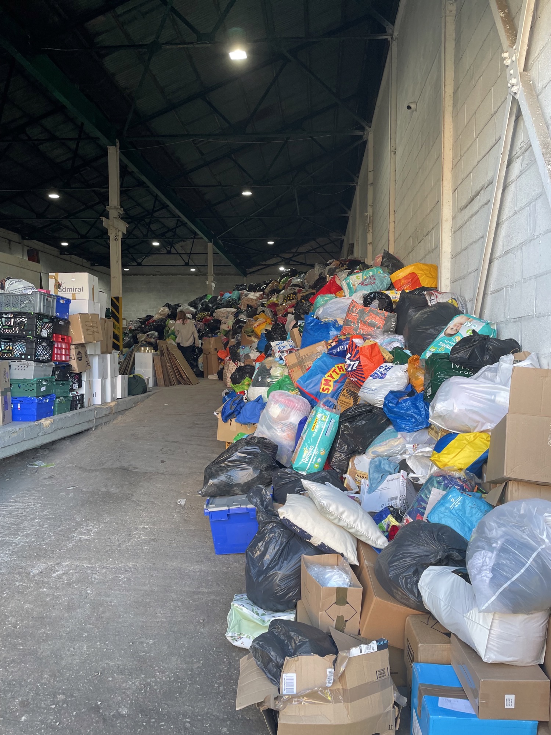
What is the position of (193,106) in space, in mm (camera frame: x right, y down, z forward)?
(-1448, -4622, 8367)

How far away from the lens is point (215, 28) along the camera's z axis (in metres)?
6.09

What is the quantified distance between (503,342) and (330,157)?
10.4 metres

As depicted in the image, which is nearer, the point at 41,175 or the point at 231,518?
the point at 231,518

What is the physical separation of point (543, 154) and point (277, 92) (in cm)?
750

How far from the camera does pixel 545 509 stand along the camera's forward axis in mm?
1396

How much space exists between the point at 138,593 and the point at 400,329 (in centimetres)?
273

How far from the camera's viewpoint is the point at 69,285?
18.5ft

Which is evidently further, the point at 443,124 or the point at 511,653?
the point at 443,124

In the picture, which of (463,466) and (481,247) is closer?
(463,466)

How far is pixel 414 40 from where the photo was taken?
519 cm

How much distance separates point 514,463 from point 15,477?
13.4 ft

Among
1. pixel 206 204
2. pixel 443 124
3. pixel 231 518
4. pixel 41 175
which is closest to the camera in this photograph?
pixel 231 518

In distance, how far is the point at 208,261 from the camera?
1708 centimetres

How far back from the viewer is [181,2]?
20.0ft

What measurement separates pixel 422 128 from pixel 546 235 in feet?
10.5

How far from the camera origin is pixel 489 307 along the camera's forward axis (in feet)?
9.81

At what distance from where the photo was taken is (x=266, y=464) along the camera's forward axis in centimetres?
307

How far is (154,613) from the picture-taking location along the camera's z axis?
2.20 m

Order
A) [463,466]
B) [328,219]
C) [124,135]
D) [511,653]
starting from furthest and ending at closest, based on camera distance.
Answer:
[328,219] → [124,135] → [463,466] → [511,653]

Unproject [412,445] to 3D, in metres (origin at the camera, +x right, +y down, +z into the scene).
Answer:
(0.79, 0.45, 2.70)

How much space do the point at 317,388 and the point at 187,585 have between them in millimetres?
1824

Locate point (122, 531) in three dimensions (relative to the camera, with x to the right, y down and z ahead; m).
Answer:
(-1.01, 1.08, 3.10)
